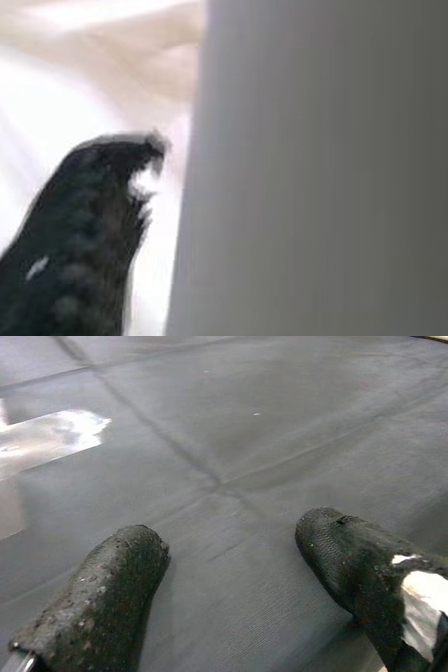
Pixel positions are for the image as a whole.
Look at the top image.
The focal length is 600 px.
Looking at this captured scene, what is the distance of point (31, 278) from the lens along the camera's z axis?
2.50 inches

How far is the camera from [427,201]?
60 millimetres

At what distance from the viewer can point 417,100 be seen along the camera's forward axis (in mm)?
56

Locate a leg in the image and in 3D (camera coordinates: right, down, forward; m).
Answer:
[421,119], at (0.018, -0.005, 0.057)

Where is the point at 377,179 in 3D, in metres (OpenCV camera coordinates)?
(0.015, 0.001, 0.061)

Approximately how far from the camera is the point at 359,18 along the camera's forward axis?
5.6 centimetres

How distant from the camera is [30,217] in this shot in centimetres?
7.3

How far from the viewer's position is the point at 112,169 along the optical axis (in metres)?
0.082

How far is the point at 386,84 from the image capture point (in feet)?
0.187

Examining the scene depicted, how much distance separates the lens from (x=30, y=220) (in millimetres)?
72

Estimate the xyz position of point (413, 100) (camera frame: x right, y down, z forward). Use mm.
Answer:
(18, -6, 56)
